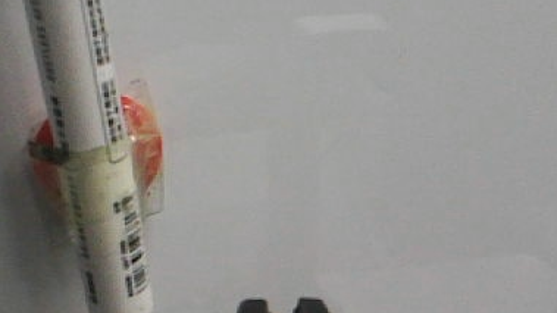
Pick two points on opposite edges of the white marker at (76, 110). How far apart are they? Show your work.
Actual size ≈ 1.4 cm
Opposite edges: (49, 116), (120, 102)
Size in pixels = √((120 - 49)² + (116 - 102)²) = 72 px
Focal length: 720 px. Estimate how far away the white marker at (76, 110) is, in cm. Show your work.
Depth = focal length · actual size / size in pixels = 720 · 1.4 / 72 = 14.0 cm
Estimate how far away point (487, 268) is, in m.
0.256
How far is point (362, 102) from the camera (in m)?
0.214
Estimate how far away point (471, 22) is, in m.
0.225
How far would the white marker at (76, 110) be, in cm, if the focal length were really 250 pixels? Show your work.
Depth = focal length · actual size / size in pixels = 250 · 1.4 / 72 = 4.9 cm
